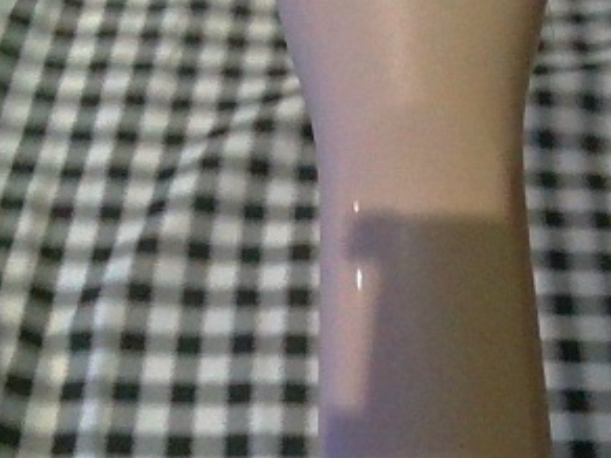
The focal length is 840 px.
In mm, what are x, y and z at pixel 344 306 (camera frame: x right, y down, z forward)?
(4, 8, 86)

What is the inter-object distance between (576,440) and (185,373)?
15.0 centimetres

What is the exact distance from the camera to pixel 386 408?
78 millimetres

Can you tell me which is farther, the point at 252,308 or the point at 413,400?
the point at 252,308

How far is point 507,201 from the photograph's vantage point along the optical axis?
0.09 meters

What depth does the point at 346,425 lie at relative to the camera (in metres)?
0.08

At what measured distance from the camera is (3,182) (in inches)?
14.96

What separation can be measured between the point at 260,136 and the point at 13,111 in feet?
0.40

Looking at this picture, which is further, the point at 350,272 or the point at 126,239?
the point at 126,239

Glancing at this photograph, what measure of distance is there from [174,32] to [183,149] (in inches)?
3.21

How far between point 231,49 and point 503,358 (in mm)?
371

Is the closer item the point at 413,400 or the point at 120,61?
the point at 413,400

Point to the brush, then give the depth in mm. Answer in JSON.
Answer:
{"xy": [409, 111], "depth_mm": 92}

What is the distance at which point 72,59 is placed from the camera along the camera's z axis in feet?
1.42

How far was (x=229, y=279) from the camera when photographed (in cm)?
34.5

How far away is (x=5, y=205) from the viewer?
372 millimetres

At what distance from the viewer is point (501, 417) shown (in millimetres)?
77

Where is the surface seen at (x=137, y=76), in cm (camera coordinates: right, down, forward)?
(-8.2, -7.4, 42.2)
